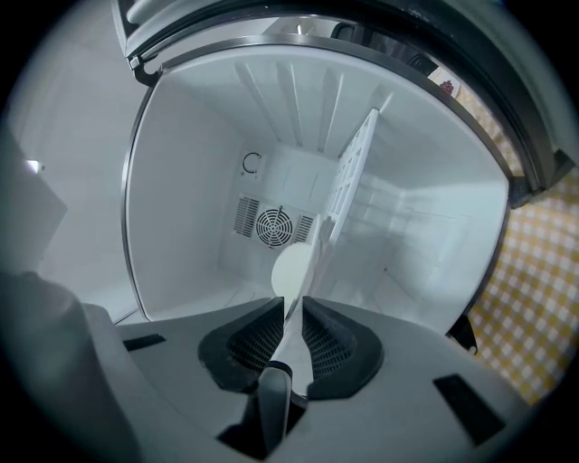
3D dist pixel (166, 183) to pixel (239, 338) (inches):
8.4
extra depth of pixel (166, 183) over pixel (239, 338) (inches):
3.6
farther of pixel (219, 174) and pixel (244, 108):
pixel (219, 174)
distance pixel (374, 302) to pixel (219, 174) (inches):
16.0
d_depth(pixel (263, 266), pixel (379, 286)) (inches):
3.2
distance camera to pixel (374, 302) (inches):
9.2
